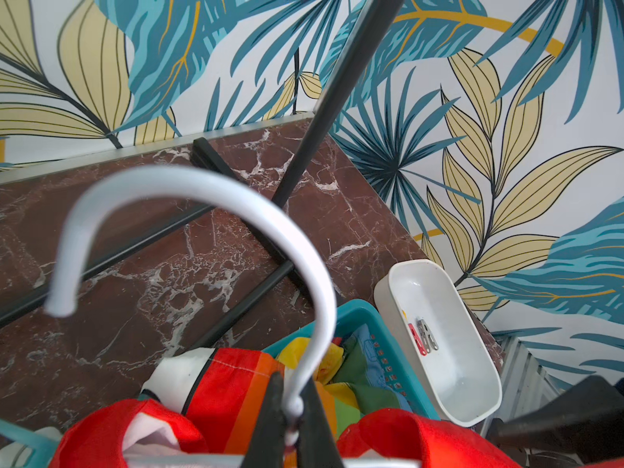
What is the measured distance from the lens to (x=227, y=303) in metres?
0.389

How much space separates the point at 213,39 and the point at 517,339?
87.2 cm

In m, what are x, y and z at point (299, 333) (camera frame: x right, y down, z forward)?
(-0.016, 0.108, 0.305)

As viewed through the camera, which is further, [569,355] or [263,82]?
[569,355]

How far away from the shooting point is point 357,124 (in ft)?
2.421

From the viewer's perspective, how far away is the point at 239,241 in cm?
44.7

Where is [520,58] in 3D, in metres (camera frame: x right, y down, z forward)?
(0.356, -0.283, 0.482)

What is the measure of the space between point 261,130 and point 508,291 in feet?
2.176

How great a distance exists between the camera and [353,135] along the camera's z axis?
0.757 m

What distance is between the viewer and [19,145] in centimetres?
33.5

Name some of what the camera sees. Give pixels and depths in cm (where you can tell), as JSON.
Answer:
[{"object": "white hanger", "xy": [201, 190]}, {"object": "red pin", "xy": [417, 339]}, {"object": "white tray", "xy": [444, 384], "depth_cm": 49.8}]

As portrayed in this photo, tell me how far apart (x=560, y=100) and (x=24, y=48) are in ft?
2.506

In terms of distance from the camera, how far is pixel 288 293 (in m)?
0.443

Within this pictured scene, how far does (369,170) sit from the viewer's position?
0.761m

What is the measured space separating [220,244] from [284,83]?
0.401m

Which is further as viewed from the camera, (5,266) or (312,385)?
(5,266)

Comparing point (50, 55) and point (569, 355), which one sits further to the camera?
point (569, 355)

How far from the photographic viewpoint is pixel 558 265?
554 mm
